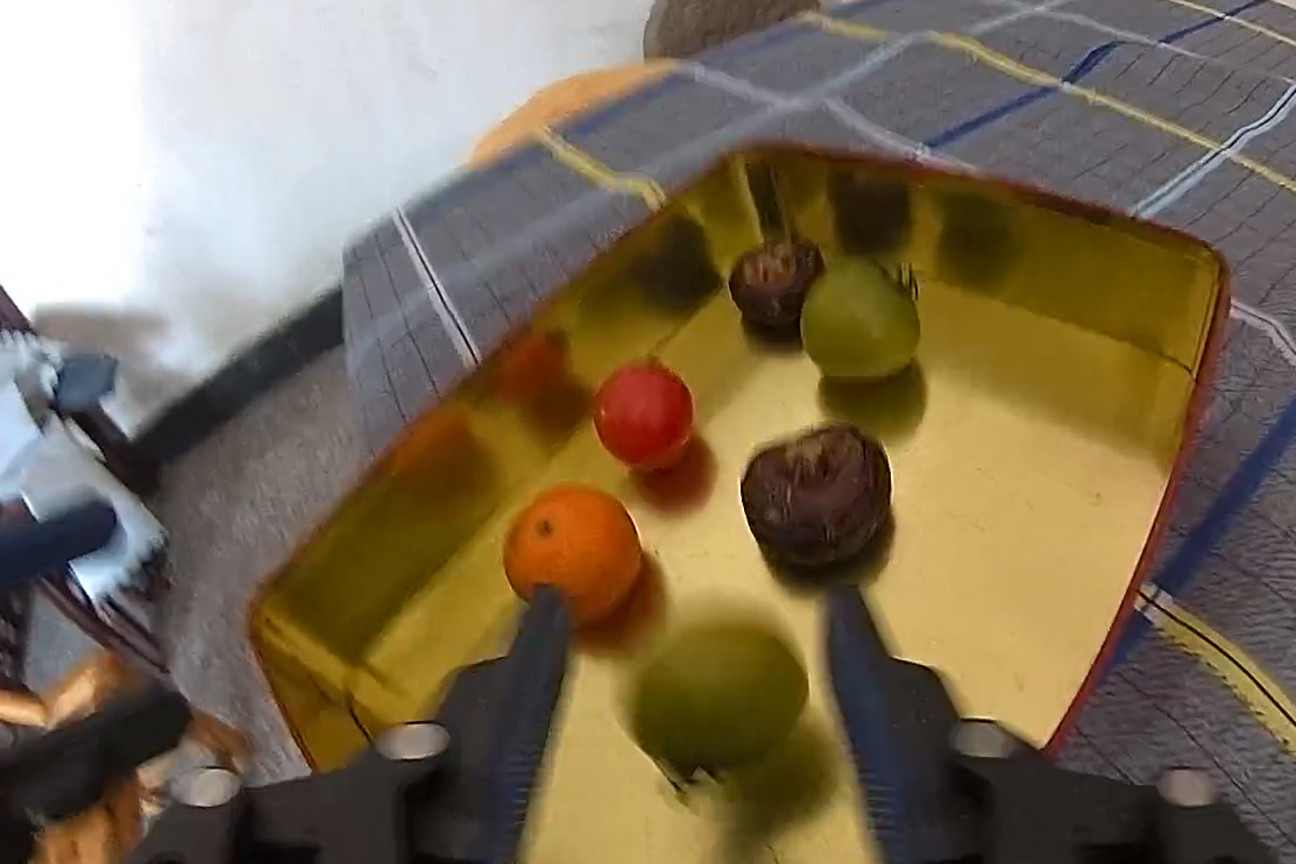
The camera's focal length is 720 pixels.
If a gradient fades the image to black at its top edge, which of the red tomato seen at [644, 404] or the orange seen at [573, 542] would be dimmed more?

The red tomato.

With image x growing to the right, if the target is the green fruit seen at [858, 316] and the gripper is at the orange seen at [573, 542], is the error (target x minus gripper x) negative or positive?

Positive.

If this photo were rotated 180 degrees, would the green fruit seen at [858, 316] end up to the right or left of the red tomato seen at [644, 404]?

Left.

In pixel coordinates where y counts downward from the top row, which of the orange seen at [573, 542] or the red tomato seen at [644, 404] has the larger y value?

The orange.

